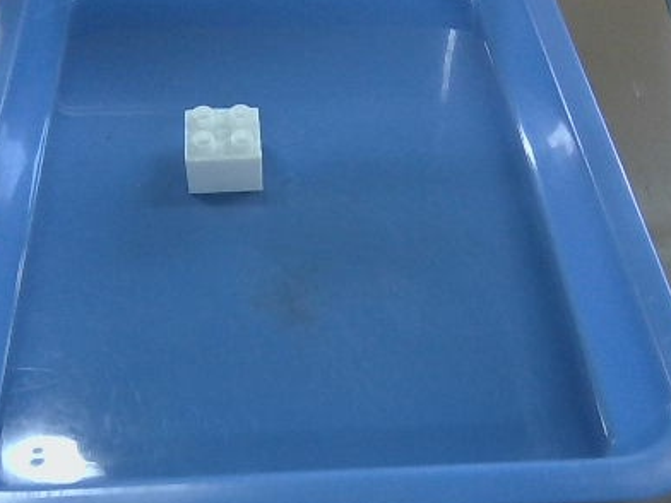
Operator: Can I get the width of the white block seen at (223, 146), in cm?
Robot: About 3.2 cm
